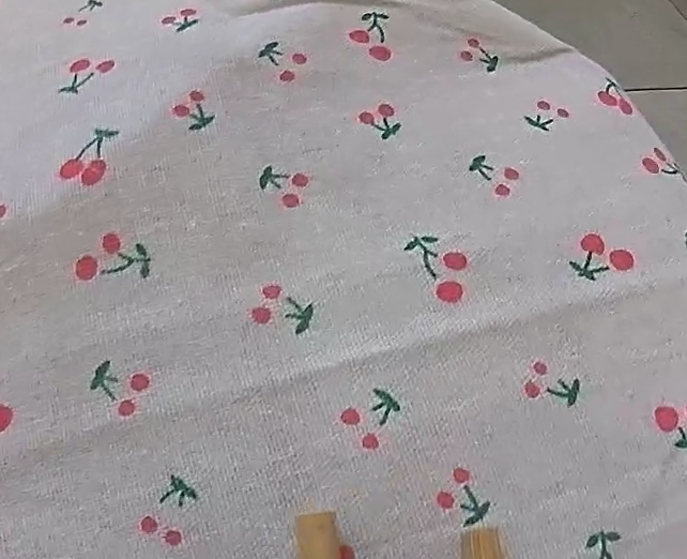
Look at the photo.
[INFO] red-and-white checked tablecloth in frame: no
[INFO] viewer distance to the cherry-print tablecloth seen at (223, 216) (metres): 0.153
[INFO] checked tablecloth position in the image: not in the image
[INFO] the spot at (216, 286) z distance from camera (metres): 0.146
